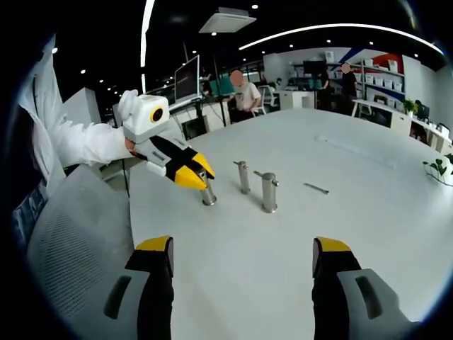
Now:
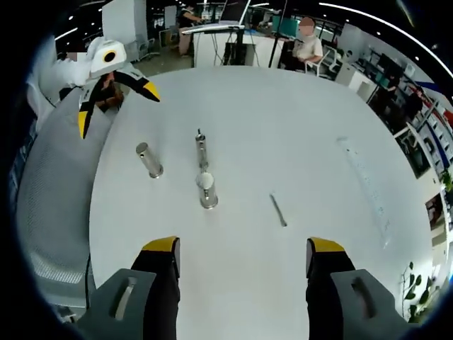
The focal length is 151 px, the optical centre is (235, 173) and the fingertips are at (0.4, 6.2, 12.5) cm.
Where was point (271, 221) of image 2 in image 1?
[317, 195]
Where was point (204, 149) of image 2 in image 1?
[246, 170]
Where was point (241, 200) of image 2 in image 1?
[290, 195]
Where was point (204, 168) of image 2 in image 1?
[248, 191]
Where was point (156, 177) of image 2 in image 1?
[211, 204]
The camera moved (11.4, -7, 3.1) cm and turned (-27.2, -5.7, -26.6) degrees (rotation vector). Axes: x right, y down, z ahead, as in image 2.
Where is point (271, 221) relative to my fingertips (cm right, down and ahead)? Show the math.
Same point in image 1: (317, 195)
Lens distortion: too large to triangulate
Depth by eye ≈ 20.3 cm
Right of the camera ≈ 5.2 cm
Down from the camera ≈ 6.8 cm
From the fingertips = (right, down, depth) − fingertips = (5.2, 6.8, 20.3) − (0.4, 6.2, 12.5) = (4.8, 0.6, 7.8) cm
If I closed now, would that point be between the fingertips? no
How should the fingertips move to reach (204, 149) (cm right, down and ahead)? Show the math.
Same point in image 1: (246, 170)
Lens distortion: small
Corrected for the turn = (246, 170) rotated by (27.2, 5.7, 26.6) degrees = (282, 104)
Shift in x = 282 − 204 = 78 px
Pixels from centre = 282 − 235 = 47 px
Depth = (focal length × move right − pixels from centre × move ahead) / shift = (151 × 11.4 − 47 × 3.1) / 78 = (1721.4 − 145.7) / 78 = 1575.7 / 78 = 20.2 cm
Right of the camera ≈ -4.2 cm
Down from the camera ≈ -3.4 cm
From the fingertips = (right, down, depth) − fingertips = (-4.2, -3.4, 20.2) − (0.4, 6.2, 12.5) = (-4.6, -9.6, 7.7) cm
If I closed now, would that point be between the fingertips? no
